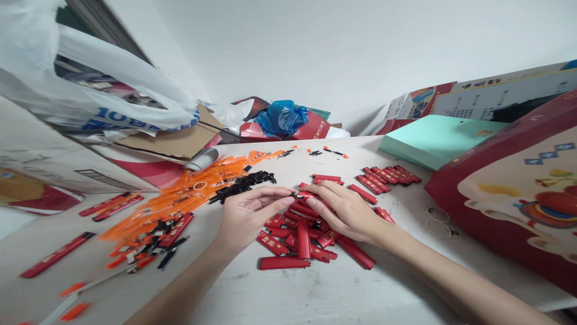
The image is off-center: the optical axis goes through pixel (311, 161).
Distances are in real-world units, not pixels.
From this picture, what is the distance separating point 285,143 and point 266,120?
30.0 centimetres

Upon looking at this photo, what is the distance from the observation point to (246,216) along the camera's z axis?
7.51 inches

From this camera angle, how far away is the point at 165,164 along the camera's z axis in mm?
344

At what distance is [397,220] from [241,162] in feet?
1.48

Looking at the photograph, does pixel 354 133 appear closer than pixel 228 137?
No

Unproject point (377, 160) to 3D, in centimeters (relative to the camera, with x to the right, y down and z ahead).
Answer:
(21.5, -0.5, 46.1)

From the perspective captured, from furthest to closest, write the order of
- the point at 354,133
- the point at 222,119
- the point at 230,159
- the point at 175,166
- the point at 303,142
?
the point at 354,133 > the point at 222,119 > the point at 303,142 > the point at 230,159 > the point at 175,166

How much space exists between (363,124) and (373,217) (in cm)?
121.9

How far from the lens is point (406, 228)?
0.28 metres

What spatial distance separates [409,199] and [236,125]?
2.659 ft

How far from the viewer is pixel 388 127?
0.93m

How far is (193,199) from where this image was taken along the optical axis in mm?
334

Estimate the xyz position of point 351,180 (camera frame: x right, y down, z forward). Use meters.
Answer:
(0.108, 0.068, 0.380)

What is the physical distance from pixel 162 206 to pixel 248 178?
0.19 m

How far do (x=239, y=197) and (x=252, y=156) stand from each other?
0.30 meters

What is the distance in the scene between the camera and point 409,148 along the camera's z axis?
409mm

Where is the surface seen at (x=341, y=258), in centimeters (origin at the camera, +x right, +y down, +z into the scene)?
(5.2, 22.0, 24.3)

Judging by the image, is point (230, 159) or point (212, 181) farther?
point (230, 159)

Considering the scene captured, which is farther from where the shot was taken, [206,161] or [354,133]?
[354,133]

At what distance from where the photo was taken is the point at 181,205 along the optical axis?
315 millimetres

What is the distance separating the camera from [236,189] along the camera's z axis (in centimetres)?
35.3

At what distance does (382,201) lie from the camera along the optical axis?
331 mm

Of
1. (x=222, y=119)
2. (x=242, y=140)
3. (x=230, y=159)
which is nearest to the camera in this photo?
(x=230, y=159)
